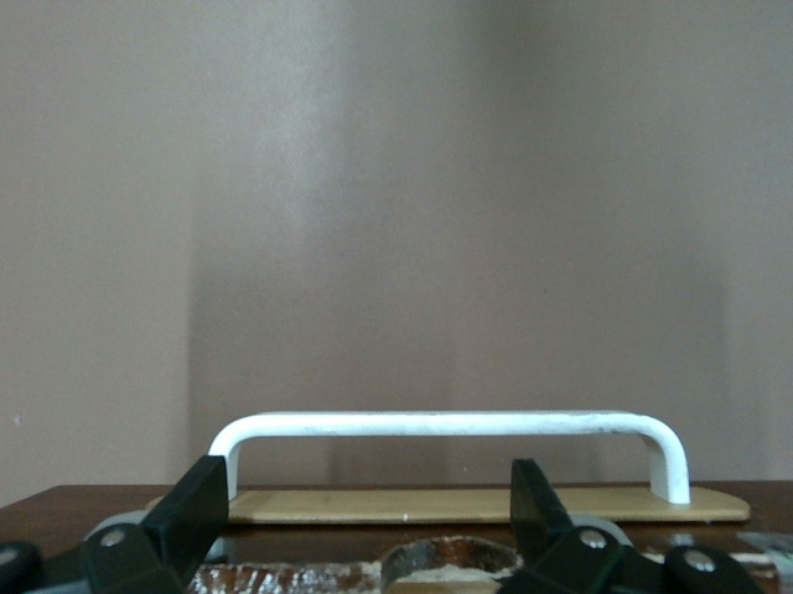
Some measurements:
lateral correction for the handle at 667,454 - right
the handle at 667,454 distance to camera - 16.3 cm
